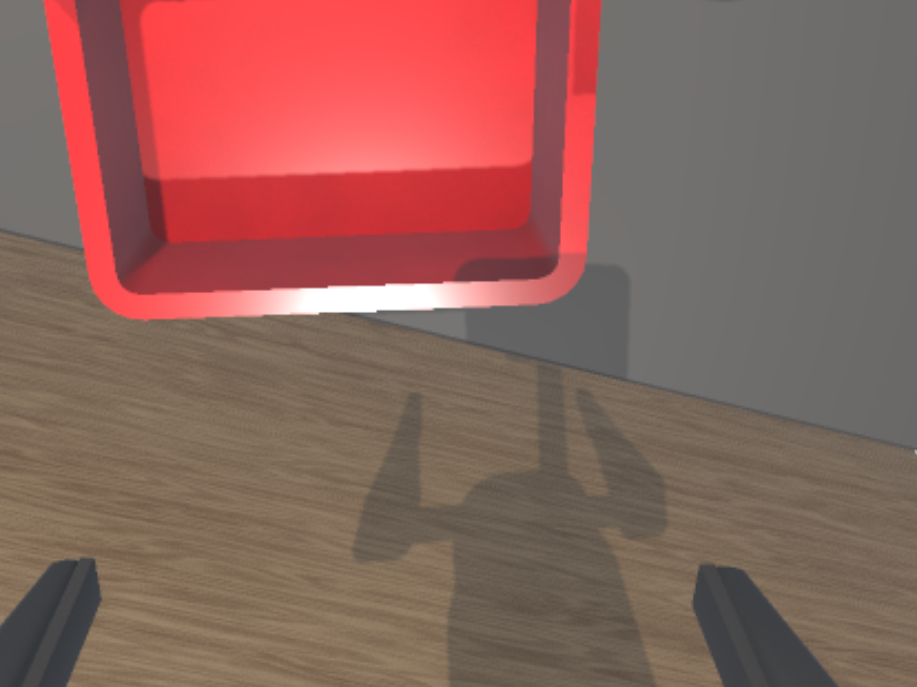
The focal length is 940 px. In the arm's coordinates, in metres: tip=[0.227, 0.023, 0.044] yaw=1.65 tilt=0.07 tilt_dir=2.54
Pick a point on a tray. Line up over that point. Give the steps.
Tray: pixel (328, 98)
Where the gripper would land: (377, 299)
Gap right in the image ≈ -0.013 m
Gap up in the image ≈ 0.046 m
Image right, in the arm's axes = (cos(yaw), sin(yaw)) = (cos(1.65), sin(1.65)) = (-0.079, 0.997)
Image up, in the arm's axes = (-sin(yaw), cos(yaw)) = (-0.997, -0.079)
Move = gap right × image right + gap up × image up = -0.013 × (-0.079, 0.997) + 0.046 × (-0.997, -0.079) = (-0.045, -0.017) m
Target = tip + move = (0.227, 0.023) + (-0.045, -0.017) = (0.182, 0.006) m
Distance to move = √((-0.045)² + (-0.017)²) = 0.048 m
Lined up before the move (within 0.02 m)? 0.048 ≥ 0.02, so no
